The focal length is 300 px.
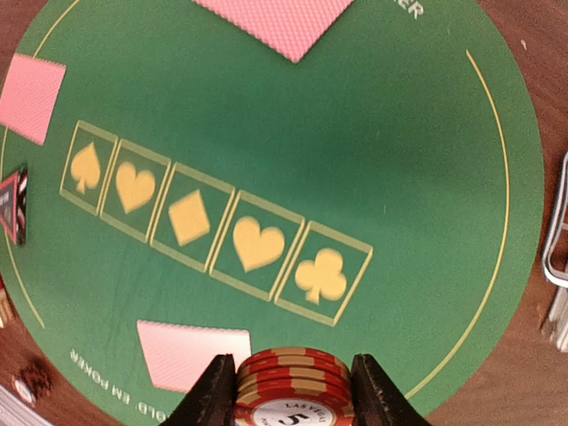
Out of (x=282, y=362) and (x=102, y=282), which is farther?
(x=102, y=282)

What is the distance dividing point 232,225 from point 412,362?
6.35 inches

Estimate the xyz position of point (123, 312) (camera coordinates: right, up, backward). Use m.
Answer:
(-0.125, -0.077, -0.197)

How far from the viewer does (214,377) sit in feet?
0.25

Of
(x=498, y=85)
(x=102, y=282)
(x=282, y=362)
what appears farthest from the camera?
(x=102, y=282)

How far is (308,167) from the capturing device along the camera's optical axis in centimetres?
17.2

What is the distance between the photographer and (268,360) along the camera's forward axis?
8.6cm

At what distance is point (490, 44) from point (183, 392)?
34.8 cm

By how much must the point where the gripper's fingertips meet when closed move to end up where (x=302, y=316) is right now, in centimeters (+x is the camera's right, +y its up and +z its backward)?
(0.7, -1.4, -9.5)

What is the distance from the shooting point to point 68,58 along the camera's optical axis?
0.17m

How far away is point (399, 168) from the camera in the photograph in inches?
6.65

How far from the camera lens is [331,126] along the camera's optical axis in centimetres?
16.8

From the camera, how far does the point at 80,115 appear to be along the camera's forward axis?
175mm

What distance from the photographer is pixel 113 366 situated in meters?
0.21

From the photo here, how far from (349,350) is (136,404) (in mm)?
202

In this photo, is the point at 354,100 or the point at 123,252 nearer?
the point at 354,100

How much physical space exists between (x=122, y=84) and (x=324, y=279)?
0.609ft

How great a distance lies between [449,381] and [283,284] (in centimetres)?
16.0

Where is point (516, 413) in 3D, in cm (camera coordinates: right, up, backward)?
(23.5, -20.8, -19.8)

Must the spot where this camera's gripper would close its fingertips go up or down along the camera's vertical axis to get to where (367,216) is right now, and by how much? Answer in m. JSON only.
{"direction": "up", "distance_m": 0.051}

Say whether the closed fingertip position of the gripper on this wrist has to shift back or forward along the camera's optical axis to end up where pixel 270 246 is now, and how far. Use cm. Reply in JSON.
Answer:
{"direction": "forward", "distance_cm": 8.9}

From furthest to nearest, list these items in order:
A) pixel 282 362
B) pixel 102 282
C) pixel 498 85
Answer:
pixel 102 282 → pixel 498 85 → pixel 282 362

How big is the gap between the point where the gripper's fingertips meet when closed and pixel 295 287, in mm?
92

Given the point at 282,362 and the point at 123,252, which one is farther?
the point at 123,252

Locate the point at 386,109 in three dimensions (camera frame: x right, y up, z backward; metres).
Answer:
(0.058, 0.059, -0.164)

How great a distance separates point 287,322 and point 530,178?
0.20 m

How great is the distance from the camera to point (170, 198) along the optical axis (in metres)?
0.18
